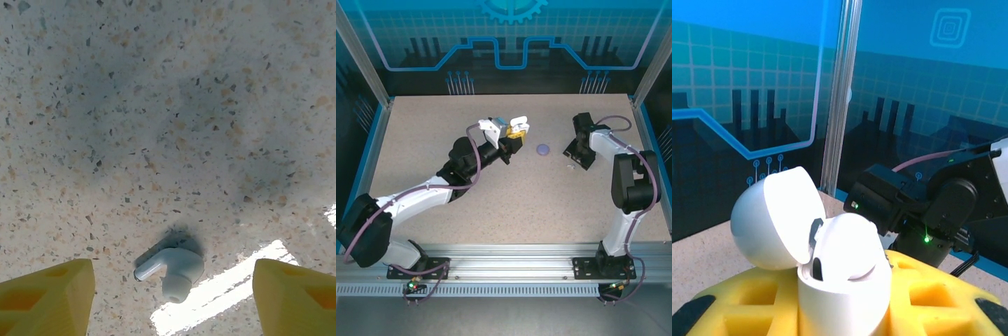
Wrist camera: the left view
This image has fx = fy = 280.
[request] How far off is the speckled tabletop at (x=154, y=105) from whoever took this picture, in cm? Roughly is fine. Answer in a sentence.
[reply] The distance from the camera to the speckled tabletop at (x=154, y=105) is 11 cm.
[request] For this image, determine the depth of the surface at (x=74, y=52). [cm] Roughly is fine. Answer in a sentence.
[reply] Seen from the camera, the surface at (x=74, y=52) lies at a depth of 11 cm.
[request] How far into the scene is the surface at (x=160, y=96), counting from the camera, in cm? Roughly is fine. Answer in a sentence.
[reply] From the viewpoint of this photo, the surface at (x=160, y=96) is 11 cm away.
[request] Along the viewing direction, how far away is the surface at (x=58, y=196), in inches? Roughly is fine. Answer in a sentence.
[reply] From the lens, the surface at (x=58, y=196) is about 5 in away.
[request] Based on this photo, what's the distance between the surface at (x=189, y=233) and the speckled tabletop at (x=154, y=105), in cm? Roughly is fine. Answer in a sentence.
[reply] The real-world distance between the surface at (x=189, y=233) and the speckled tabletop at (x=154, y=105) is approximately 6 cm.
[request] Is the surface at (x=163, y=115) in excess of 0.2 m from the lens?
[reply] No
